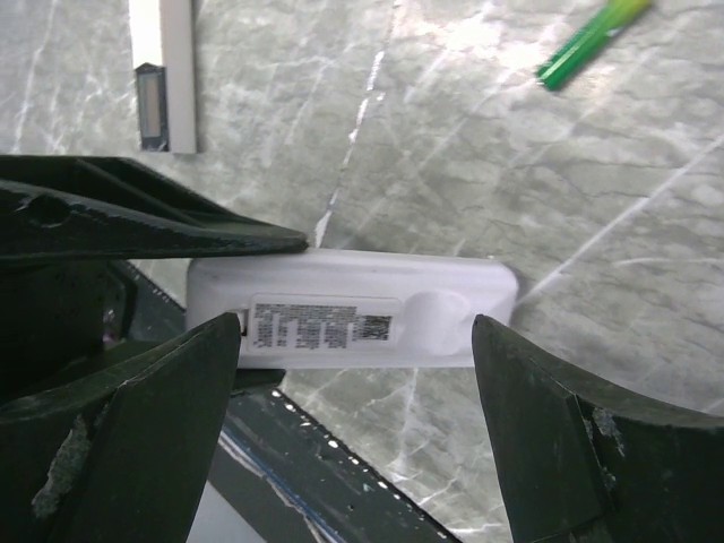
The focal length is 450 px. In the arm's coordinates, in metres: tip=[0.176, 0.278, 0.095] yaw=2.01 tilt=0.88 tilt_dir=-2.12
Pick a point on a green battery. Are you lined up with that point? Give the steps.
Green battery: pixel (609, 22)
Spot straight below the gripper: (389, 310)
Offset right in the picture: about 0.059 m
Offset up in the picture: about 0.105 m
Picture right, in the arm's axes = (cos(yaw), sin(yaw)) = (cos(2.01), sin(2.01)) = (-0.425, 0.905)
Picture up, in the arm's axes = (-sin(yaw), cos(yaw)) = (-0.905, -0.425)
Move = offset right * picture right + offset up * picture up = 0.059 * (-0.425, 0.905) + 0.105 * (-0.905, -0.425) = (-0.120, 0.009) m
Target = tip + move = (0.176, 0.278) + (-0.120, 0.009) = (0.056, 0.287) m
Length of the move = sqrt((-0.120)^2 + 0.009^2) = 0.120 m
Lined up (within 0.02 m)? 0.120 >= 0.02, so no
